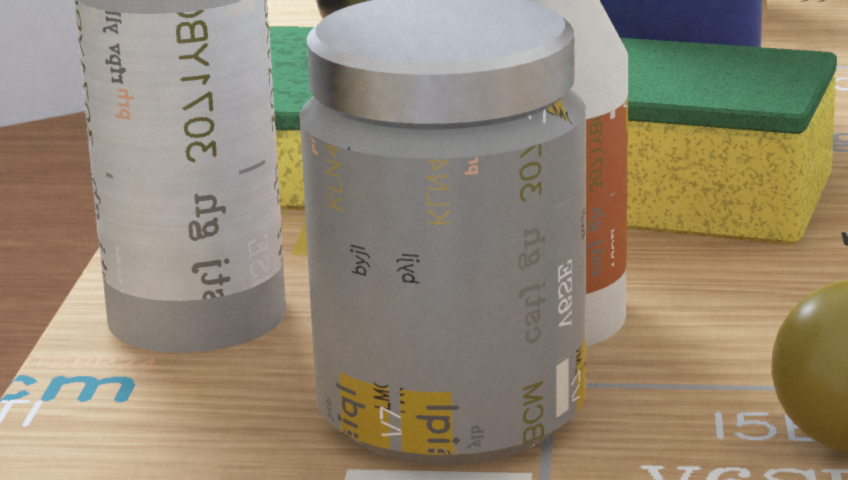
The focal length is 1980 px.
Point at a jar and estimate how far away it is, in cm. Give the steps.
Pixel: (446, 226)
Opposite edges: (306, 232), (585, 232)
Size in pixels = 585 − 306 = 279 px
True size ≈ 6.4 cm
Depth = focal length × true size / size in pixels = 1980 × 6.4 / 279 = 45.4 cm
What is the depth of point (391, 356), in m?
0.44
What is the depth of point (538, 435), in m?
0.46
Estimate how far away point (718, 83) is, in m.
0.59
